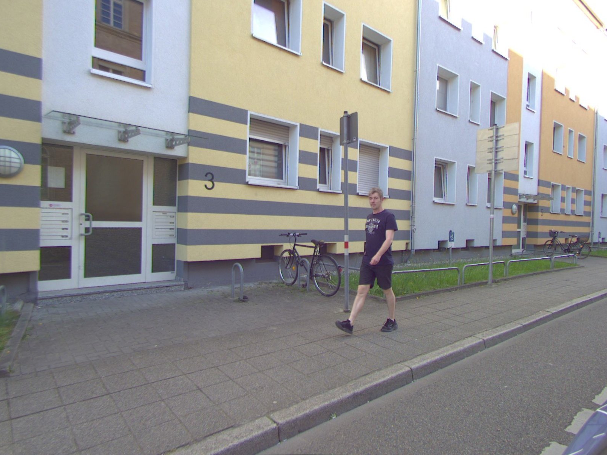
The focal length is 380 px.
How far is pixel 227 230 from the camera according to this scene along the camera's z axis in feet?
23.1

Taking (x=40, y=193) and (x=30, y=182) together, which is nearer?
(x=30, y=182)

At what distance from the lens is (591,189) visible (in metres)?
20.5

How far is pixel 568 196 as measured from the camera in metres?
18.8

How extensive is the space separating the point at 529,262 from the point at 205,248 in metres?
10.1

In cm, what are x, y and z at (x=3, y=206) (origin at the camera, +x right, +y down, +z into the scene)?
(-389, -26, 490)

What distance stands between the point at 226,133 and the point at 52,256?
134 inches

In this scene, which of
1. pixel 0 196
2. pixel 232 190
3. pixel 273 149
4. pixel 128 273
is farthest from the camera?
pixel 273 149

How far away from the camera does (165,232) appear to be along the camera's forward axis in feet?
22.1

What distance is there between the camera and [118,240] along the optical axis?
6.22 meters

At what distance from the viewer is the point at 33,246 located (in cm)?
511

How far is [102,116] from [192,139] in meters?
1.40

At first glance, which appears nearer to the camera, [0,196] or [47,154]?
[0,196]

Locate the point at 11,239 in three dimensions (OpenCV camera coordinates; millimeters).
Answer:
(-3816, 150, 4947)

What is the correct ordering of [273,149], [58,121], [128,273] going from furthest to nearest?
1. [273,149]
2. [128,273]
3. [58,121]

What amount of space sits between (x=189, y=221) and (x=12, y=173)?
2.49 m

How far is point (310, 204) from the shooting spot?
8359mm

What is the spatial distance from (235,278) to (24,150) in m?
3.84

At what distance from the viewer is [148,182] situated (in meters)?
6.52

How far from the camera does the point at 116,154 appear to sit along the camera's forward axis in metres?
6.16

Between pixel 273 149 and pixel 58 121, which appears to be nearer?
pixel 58 121

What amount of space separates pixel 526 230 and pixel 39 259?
1773 cm

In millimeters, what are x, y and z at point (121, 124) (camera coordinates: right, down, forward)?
(-2754, -1501, 5693)
